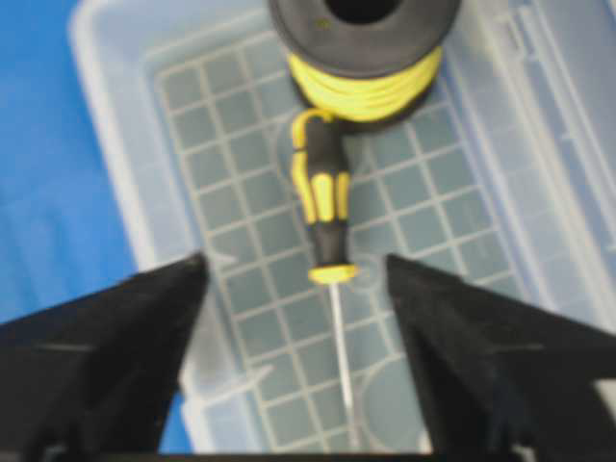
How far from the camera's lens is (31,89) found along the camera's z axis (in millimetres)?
356

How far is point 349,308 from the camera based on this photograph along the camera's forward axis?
0.330 metres

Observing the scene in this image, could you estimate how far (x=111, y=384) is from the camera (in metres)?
0.098

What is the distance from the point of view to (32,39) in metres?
0.358

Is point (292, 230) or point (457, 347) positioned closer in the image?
point (457, 347)

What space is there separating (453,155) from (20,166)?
9.48 inches

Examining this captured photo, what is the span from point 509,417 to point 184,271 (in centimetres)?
7.7

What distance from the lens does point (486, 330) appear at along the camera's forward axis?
0.320 ft

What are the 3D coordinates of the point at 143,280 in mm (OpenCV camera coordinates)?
(-33, 8, 128)

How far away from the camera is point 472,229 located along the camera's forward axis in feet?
1.063

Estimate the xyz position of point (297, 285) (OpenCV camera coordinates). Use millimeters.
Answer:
(-3, 24, 337)

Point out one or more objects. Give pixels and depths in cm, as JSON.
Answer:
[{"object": "handle", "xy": [322, 197], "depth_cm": 30.9}, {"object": "thin shaft", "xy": [341, 357], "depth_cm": 32.9}]

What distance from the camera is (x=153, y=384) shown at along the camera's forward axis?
12.5cm

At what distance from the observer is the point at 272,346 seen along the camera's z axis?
338mm

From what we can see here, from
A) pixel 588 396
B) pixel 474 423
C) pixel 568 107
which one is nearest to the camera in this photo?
pixel 588 396

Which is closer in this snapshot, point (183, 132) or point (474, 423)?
point (474, 423)

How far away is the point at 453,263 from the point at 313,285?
0.245 ft

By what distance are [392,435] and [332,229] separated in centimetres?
11.3
